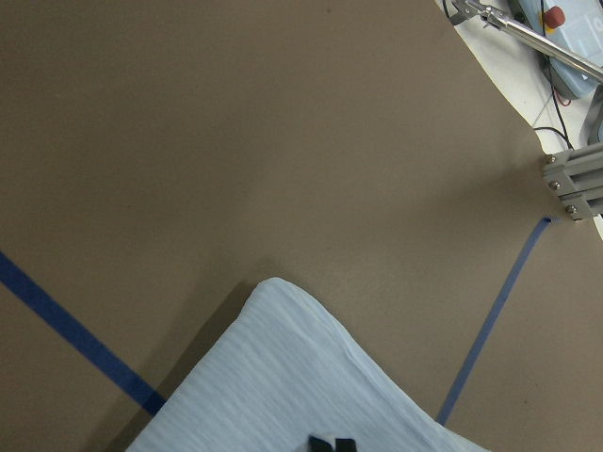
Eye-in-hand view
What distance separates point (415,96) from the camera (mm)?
That's 377 mm.

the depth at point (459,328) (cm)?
35.4 cm.

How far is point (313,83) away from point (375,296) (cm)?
About 16.4 cm.

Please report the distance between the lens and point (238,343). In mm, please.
Close to 262 mm.

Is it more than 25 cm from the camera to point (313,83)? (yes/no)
Yes.

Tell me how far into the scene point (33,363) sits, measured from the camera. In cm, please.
Point (33,363) sits about 21.5 cm away.

